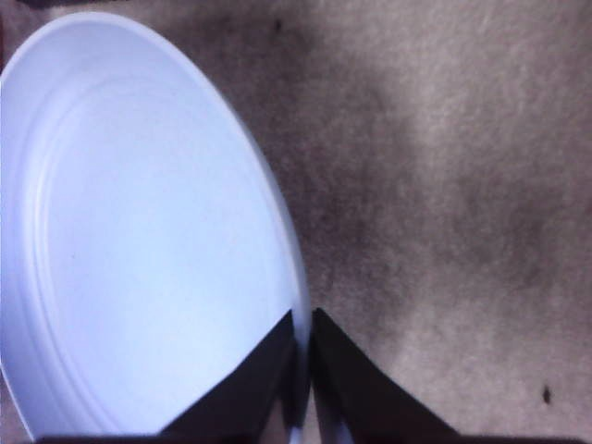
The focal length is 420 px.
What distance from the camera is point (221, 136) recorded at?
13.3 cm

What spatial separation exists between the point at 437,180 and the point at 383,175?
2.0 centimetres

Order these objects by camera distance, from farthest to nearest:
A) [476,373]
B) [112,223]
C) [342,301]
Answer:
[112,223], [342,301], [476,373]

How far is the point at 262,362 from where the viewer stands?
0.292 feet

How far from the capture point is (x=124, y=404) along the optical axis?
0.190 meters

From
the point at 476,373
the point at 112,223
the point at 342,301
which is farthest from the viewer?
the point at 112,223

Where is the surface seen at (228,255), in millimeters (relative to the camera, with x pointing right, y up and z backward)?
(-26, -12, -147)

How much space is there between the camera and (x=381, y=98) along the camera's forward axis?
0.156 meters

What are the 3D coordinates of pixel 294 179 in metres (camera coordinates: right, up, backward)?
(-0.004, 0.017, -0.172)

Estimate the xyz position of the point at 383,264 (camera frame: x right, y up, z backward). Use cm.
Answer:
(3.0, -1.6, -15.6)

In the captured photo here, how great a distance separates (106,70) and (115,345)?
12.0cm

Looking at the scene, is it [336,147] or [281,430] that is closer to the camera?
[281,430]

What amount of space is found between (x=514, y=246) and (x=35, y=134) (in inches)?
7.97

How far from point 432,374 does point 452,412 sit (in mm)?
14

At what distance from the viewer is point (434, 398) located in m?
0.149

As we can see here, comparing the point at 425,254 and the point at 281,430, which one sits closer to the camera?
the point at 281,430

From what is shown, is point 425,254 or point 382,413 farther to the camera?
point 425,254

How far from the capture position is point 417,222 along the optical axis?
15.1 cm

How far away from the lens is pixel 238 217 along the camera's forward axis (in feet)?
0.457

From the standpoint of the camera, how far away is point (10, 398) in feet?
0.858

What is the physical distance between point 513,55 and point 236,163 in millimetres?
97

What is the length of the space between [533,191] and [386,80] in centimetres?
6.4

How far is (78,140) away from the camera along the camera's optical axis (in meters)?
0.182
